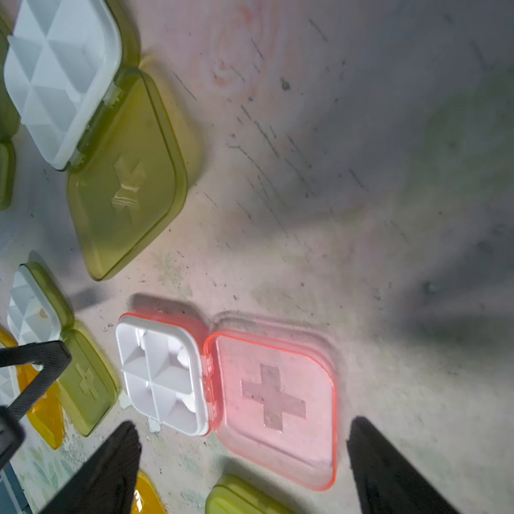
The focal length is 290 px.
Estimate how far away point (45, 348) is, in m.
0.169
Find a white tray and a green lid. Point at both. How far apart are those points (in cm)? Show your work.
White tray: pixel (157, 347), depth ≈ 16.6 cm
Green lid: pixel (234, 497), depth ≈ 17.3 cm
Gap across the image ≈ 9.6 cm
Depth gap = 17.3 - 16.6 = 0.7 cm
Total distance = √(gap across the image² + depth gap²) = √(9.6² + 0.7²) = 9.6 cm
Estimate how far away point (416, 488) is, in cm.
6.5
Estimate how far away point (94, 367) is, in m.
0.247
